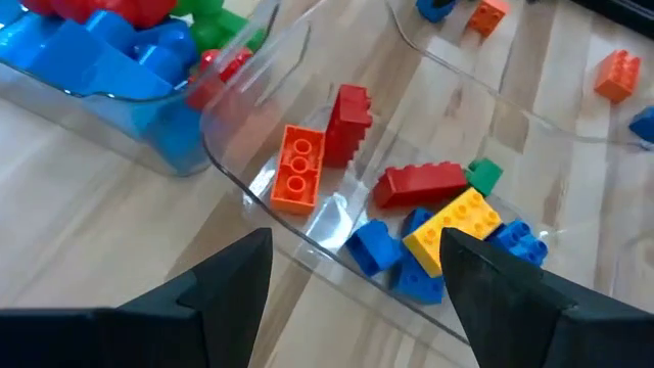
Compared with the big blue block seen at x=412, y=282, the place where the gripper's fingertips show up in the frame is higher.
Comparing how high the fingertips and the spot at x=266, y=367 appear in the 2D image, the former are higher.
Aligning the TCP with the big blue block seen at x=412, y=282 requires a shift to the right.
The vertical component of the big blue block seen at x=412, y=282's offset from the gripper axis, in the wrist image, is 8.5 centimeters down.
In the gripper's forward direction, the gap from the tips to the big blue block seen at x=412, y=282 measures 9.7 centimeters.
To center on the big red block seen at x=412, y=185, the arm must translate right.
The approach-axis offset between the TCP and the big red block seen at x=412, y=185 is 13.4 centimeters.
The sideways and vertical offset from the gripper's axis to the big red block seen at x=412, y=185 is 5.1 centimeters right and 2.7 centimeters down.
